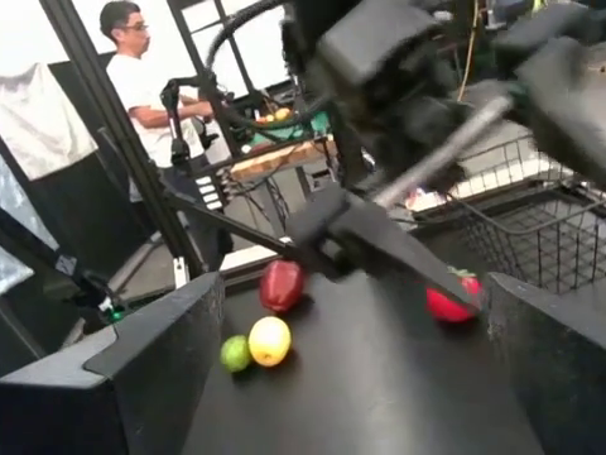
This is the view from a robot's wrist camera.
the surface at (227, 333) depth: 2.3 feet.
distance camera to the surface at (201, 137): 7.0 feet.
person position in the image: (144, 76)
